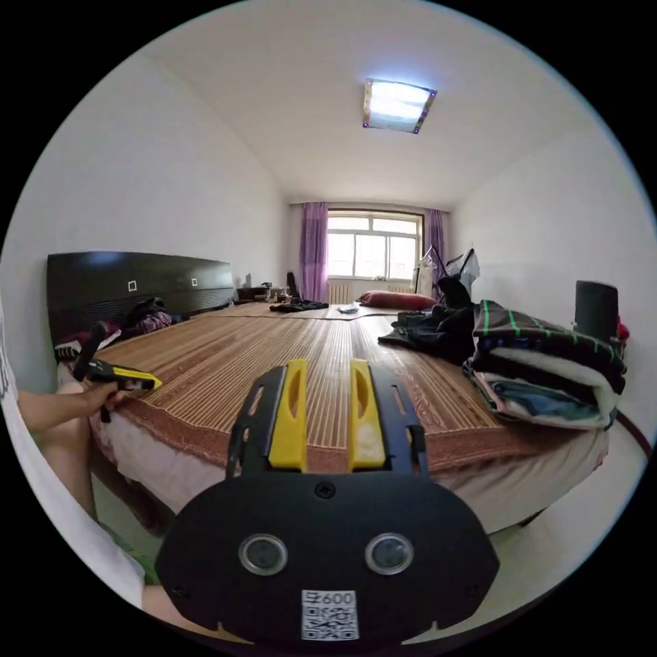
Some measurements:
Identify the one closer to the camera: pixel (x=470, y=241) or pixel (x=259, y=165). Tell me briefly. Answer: Should be pixel (x=259, y=165).
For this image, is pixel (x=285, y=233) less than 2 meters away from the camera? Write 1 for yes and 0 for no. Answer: 0
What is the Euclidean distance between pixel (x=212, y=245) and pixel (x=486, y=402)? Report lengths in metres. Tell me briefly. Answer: Somewhere around 2.76 meters.
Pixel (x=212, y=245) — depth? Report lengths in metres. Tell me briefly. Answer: Roughly 2.02 meters from the viewpoint.
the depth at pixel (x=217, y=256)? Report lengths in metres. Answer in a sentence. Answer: The depth is 2.17 meters.
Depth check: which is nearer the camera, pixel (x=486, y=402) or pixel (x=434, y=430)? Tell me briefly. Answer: pixel (x=434, y=430)
